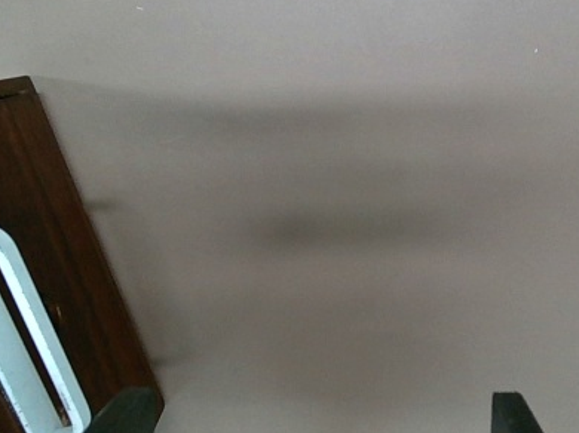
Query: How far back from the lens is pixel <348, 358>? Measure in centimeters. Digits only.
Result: 58.7
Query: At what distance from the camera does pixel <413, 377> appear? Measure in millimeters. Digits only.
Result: 587
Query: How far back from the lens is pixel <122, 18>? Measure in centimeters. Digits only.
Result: 48.6
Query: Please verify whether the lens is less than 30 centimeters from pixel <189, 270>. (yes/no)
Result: no
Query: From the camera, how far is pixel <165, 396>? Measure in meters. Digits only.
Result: 0.630
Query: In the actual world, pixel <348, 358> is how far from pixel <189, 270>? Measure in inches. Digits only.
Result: 7.1
